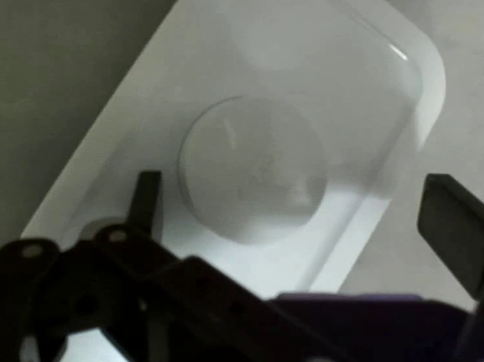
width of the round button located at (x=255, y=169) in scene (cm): 5.6
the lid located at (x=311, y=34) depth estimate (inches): 7.3
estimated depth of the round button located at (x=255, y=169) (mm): 183
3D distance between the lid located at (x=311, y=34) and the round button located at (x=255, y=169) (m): 0.057
